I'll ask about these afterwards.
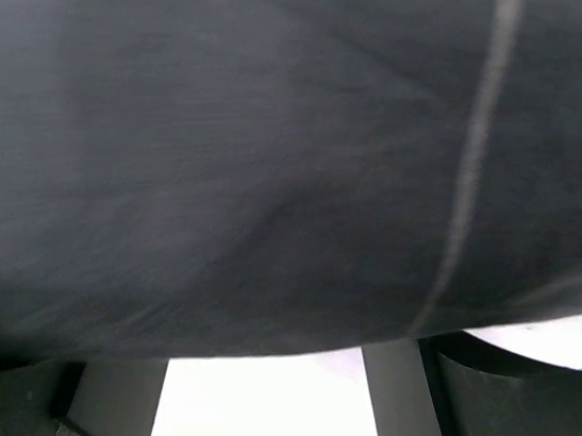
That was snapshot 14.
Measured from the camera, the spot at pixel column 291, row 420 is 291mm away.
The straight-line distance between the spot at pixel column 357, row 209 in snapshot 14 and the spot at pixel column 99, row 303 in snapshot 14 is 41mm.
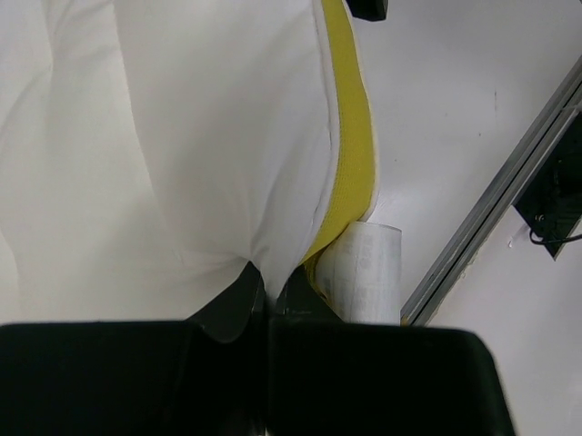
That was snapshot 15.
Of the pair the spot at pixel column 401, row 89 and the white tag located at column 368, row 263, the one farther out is the spot at pixel column 401, row 89.
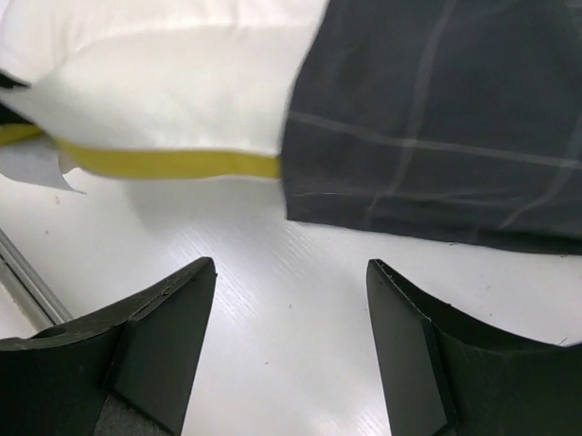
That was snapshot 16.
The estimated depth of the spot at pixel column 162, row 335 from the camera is 98mm.
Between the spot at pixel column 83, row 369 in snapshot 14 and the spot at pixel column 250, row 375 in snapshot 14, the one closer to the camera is the spot at pixel column 83, row 369 in snapshot 14.
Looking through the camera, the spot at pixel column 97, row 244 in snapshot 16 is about 426mm away.
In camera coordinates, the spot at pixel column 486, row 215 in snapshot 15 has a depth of 500mm.
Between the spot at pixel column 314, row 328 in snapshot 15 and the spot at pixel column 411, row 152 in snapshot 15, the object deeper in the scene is the spot at pixel column 411, row 152 in snapshot 15.
